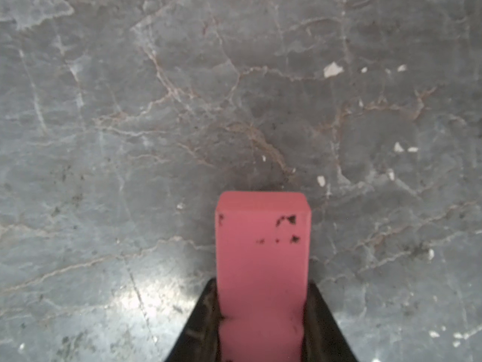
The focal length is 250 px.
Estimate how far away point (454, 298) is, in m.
0.105
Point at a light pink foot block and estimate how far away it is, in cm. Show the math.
Pixel: (263, 223)
Edge pixels: (217, 282), (307, 282)
Apparent size = 307 - 217 = 90 px
Physical size ~ 3.1 cm
Distance from the camera = focal length * physical size / apparent size = 250 * 3.1 / 90 = 8.6 cm
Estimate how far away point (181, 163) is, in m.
0.095
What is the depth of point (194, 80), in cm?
9.2
